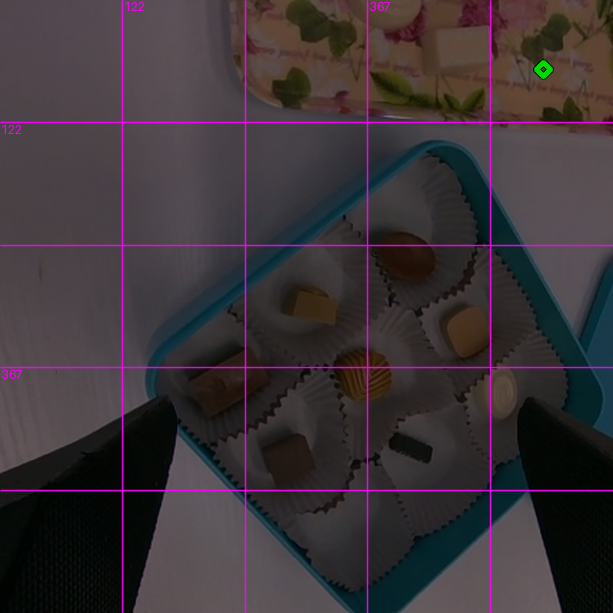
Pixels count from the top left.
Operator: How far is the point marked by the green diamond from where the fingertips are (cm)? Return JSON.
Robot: {"result_cm": 27.3}
